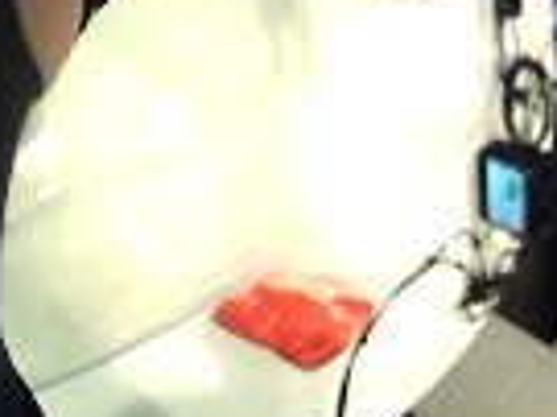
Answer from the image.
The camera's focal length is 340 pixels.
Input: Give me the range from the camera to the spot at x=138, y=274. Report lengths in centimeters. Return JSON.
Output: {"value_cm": 27.5}
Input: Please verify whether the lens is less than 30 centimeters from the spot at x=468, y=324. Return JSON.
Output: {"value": false}
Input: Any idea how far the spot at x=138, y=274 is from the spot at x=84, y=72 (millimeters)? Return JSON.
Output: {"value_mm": 158}
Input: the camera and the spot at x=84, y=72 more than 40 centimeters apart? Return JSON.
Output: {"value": false}
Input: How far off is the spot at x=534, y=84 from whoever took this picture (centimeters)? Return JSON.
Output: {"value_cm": 40.0}
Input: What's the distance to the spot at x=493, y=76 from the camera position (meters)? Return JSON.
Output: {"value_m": 0.355}
